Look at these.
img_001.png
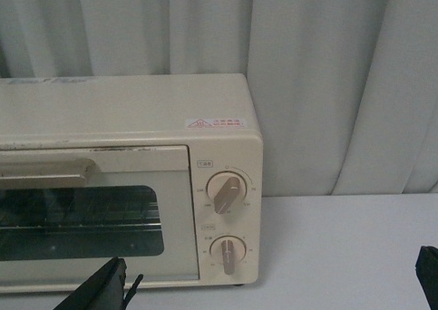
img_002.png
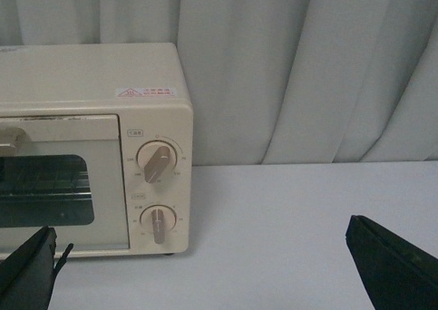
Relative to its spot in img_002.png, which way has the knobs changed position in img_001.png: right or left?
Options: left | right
right

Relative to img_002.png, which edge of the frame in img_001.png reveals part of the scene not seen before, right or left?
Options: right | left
left

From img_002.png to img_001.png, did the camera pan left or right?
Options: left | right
left

